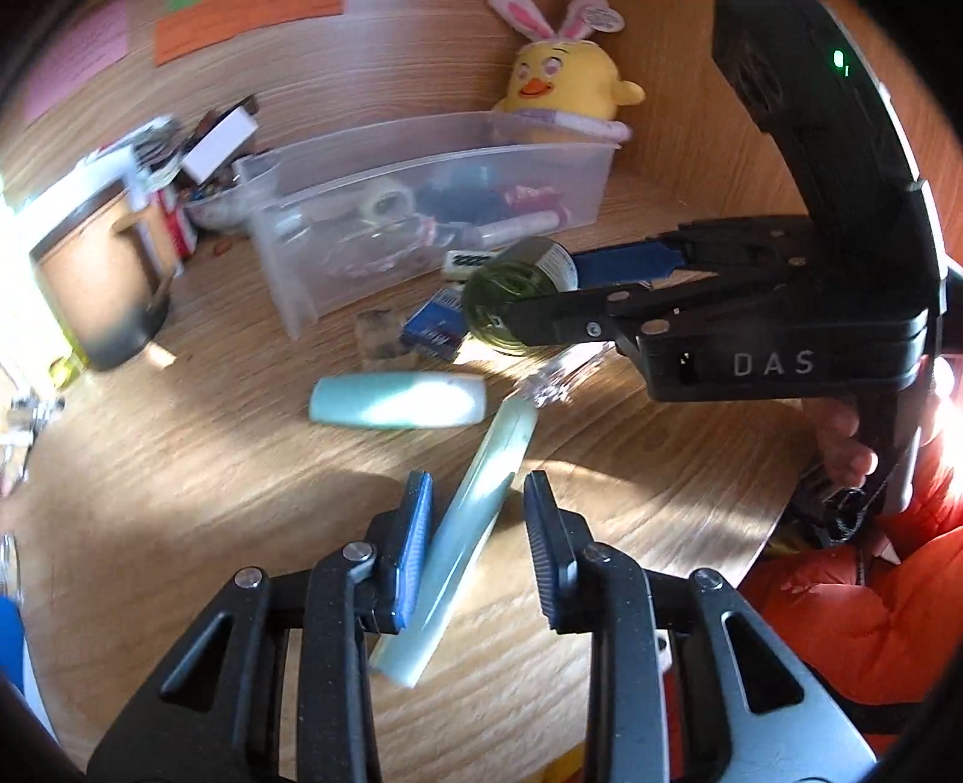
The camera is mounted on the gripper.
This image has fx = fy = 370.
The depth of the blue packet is 164 mm.
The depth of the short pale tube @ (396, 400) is 139 mm.
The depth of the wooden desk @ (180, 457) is 129 mm.
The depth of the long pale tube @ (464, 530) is 105 mm.
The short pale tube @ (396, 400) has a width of 23 mm.
